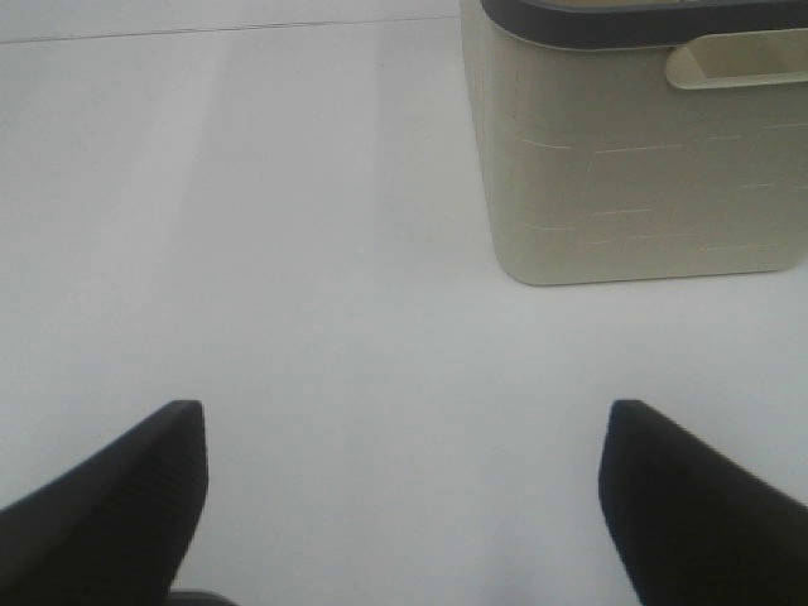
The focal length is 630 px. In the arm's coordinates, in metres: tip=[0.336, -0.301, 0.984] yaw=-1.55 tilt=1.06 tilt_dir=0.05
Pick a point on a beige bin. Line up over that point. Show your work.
Beige bin: at (631, 152)
Where the gripper would land: below the picture
Error right in the picture ~ 0.116 m
Error up in the picture ~ 0.207 m
Picture right, in the arm's axes = (cos(yaw), sin(yaw)) = (cos(-1.55), sin(-1.55)) = (0.021, -1.000)
Picture up, in the arm's axes = (-sin(yaw), cos(yaw)) = (1.000, 0.021)
Move = error right * picture right + error up * picture up = 0.116 * (0.021, -1.000) + 0.207 * (1.000, 0.021) = (0.209, -0.112) m
New position = tip + move = (0.336, -0.301) + (0.209, -0.112) = (0.545, -0.413) m
Length of the move = sqrt(0.209**2 + (-0.112)**2) = 0.237 m
Lined up before moving (within 0.02 m)? 0.237 >= 0.02, so no
